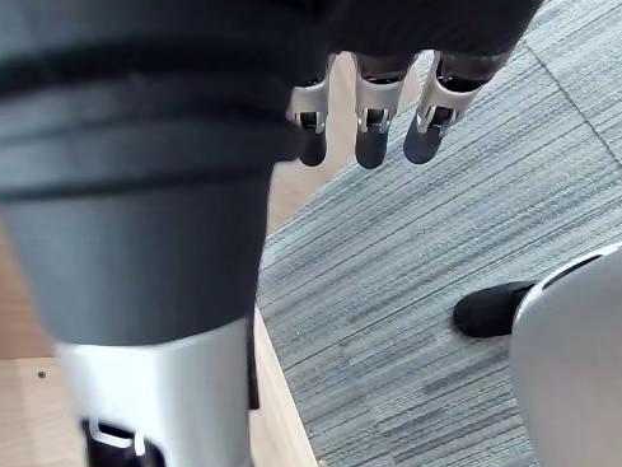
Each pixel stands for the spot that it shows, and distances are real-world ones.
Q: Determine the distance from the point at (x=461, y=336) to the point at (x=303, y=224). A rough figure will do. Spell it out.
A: Thirty-two centimetres.
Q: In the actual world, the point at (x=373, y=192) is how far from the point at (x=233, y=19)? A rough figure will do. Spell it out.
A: Sixty-one centimetres.
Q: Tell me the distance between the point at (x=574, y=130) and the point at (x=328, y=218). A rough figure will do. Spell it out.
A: Thirty-nine centimetres.
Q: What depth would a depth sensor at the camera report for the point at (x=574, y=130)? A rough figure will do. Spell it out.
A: Fifty-five centimetres.
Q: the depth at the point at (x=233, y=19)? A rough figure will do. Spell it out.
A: Five centimetres.
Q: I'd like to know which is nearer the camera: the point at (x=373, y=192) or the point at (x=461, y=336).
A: The point at (x=461, y=336).
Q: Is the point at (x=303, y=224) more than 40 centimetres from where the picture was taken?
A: Yes.
